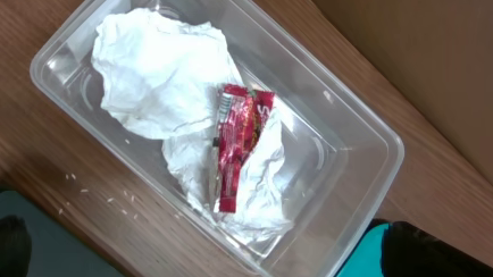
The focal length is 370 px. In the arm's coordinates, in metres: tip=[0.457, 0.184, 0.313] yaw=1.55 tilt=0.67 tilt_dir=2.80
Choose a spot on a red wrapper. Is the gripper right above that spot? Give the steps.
Red wrapper: pixel (245, 105)
Spot straight below the gripper: (133, 184)
Gap right in the picture: about 0.113 m
Gap up in the picture: about 0.087 m
Picture right, in the arm's axes = (cos(yaw), sin(yaw)) = (cos(1.55), sin(1.55)) = (0.021, 1.000)
Picture up, in the arm's axes = (-sin(yaw), cos(yaw)) = (-1.000, 0.021)
Move = gap right * picture right + gap up * picture up = 0.113 * (0.021, 1.000) + 0.087 * (-1.000, 0.021) = (-0.085, 0.115) m
Goal = tip + move = (0.457, 0.184) + (-0.085, 0.115) = (0.372, 0.299) m
Length of the move = sqrt((-0.085)^2 + 0.115^2) = 0.143 m
Lined up (within 0.02 m)? 0.143 >= 0.02, so no
